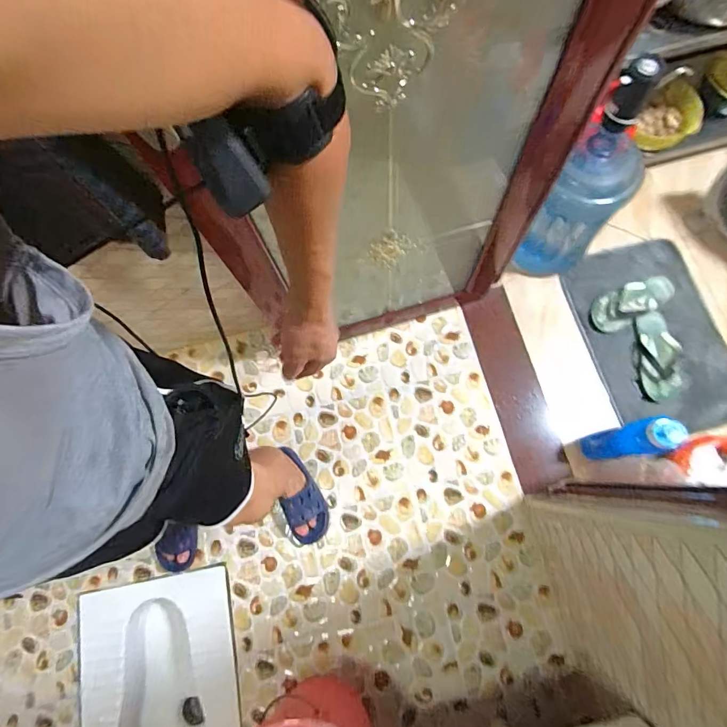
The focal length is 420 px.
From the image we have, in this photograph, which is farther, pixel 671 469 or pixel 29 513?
pixel 671 469

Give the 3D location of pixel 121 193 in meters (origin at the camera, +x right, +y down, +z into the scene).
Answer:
(-0.322, -0.227, 0.554)

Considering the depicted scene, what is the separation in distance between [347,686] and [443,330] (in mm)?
1005

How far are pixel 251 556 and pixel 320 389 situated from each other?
1.650ft

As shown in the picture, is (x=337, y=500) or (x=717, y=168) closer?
(x=337, y=500)

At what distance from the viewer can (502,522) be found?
3.810ft

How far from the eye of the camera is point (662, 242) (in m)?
1.283

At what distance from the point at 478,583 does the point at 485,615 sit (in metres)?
0.079

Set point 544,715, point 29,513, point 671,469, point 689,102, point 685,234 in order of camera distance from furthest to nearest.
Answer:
point 685,234 > point 689,102 > point 544,715 > point 671,469 > point 29,513

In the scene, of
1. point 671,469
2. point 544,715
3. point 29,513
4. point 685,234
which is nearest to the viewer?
point 29,513

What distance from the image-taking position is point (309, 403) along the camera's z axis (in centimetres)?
126.2

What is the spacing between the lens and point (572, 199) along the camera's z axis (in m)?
1.033

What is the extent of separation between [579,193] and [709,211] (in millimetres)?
688

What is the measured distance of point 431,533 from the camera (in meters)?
1.160

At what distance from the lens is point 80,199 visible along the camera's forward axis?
539 millimetres

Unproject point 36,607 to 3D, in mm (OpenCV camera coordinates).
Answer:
(-888, 662, 1131)

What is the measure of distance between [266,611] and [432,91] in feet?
5.619

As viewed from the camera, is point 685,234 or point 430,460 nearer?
point 430,460

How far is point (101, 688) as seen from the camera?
1.080 m

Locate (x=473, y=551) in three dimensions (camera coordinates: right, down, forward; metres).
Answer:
(0.304, 0.521, 1.155)

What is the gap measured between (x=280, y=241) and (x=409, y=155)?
1.471 m

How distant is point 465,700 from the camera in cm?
106.1

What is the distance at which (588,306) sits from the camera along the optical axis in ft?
4.233
